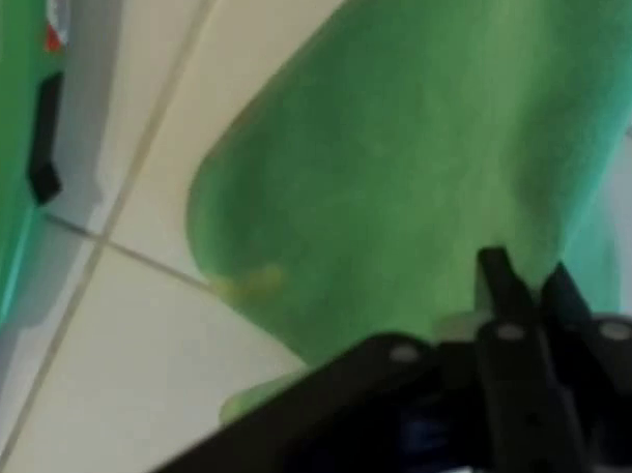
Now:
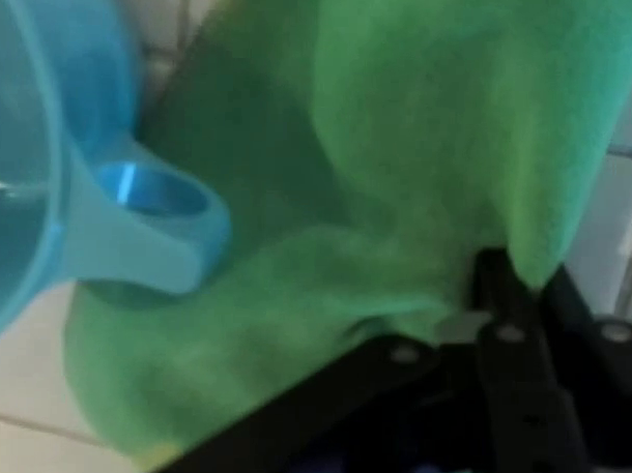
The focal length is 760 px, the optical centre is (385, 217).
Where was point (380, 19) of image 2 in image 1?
out of view
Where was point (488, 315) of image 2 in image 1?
on the gripper
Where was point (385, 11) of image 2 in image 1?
out of view
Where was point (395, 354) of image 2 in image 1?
on the gripper
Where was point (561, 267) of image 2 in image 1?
on the gripper
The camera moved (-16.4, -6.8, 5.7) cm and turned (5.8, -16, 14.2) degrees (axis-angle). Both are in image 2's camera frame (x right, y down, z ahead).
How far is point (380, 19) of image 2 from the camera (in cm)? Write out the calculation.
In image 1: out of view, so can't triangulate
Estimated depth: about 16.3 cm
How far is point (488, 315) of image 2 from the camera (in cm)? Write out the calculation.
In image 1: it moves with the camera, so can't triangulate
Estimated depth: about 14.1 cm
